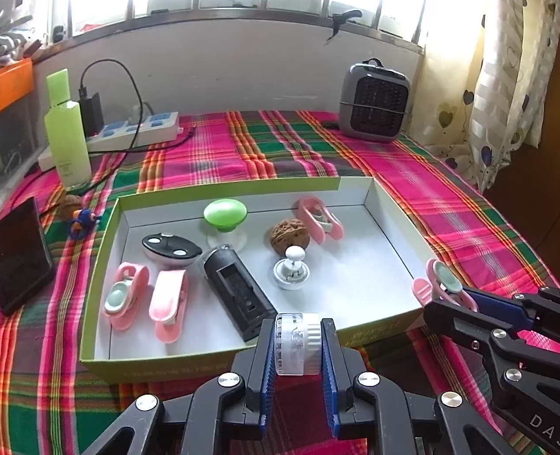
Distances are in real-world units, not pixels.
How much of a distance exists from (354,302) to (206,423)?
150 mm

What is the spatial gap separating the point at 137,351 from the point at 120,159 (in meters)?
0.294

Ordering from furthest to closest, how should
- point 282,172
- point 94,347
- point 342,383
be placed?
point 282,172, point 94,347, point 342,383

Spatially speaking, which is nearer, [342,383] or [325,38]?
[342,383]

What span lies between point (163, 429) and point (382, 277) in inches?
7.50

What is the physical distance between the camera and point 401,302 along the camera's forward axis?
18.7cm

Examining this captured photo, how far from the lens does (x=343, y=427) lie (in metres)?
0.058

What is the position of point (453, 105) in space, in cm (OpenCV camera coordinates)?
(45.3, -34.4, 56.7)

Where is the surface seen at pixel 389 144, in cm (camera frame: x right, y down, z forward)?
(19.4, -15.6, 44.8)

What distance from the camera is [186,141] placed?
0.379 m

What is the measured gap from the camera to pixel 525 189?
719 millimetres

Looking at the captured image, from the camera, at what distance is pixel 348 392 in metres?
0.069

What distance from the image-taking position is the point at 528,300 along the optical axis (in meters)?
0.099

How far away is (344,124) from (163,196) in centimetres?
32.4

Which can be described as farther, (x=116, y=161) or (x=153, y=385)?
(x=116, y=161)

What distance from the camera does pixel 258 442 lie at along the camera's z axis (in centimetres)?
11.1

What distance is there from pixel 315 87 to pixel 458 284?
0.582 meters

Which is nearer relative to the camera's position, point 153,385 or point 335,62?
point 153,385

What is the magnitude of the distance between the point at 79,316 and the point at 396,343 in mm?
231

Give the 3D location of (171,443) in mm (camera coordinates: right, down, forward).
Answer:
(-34, 63, 57)

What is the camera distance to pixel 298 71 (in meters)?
0.543

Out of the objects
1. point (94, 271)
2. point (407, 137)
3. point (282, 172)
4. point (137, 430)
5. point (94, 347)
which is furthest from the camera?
point (407, 137)

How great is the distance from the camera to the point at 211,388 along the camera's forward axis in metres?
0.070
